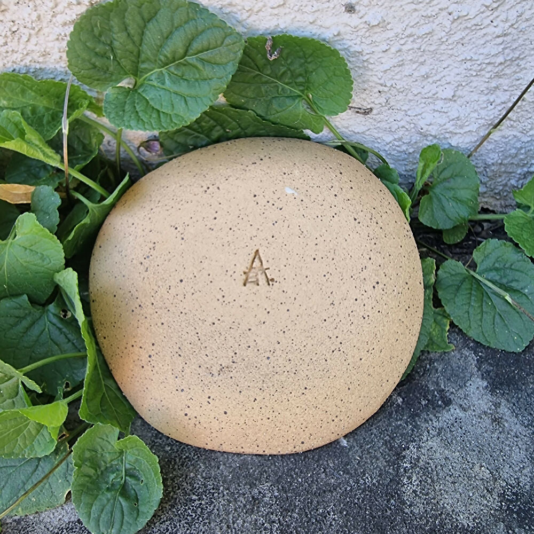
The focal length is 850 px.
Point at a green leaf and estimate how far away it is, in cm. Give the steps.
Location: (97, 370)
Edges: (64, 271), (123, 431)
Apparent span = sqrt((123 - 64)**2 + (431 - 271)**2) = 171 px
Real span ~ 7.4 cm
Depth = focal length * real span / apparent span = 850 * 7.4 / 171 = 36.8 cm
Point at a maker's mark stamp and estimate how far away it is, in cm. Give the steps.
Location: (256, 271)
Edges: (256, 285), (257, 248)
Apparent span = sqrt((257 - 256)**2 + (285 - 248)**2) = 37 px
Real span ~ 1.5 cm
Depth = focal length * real span / apparent span = 850 * 1.5 / 37 = 34.5 cm
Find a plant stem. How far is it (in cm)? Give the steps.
Location: (64, 139)
Edges: (69, 203), (71, 74)
Apparent span = sqrt((71 - 69)**2 + (203 - 74)**2) = 129 px
Real span ~ 5.5 cm
Depth = focal length * real span / apparent span = 850 * 5.5 / 129 = 36.2 cm
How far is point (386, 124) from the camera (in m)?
0.412
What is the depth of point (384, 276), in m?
0.356
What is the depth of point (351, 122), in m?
0.412
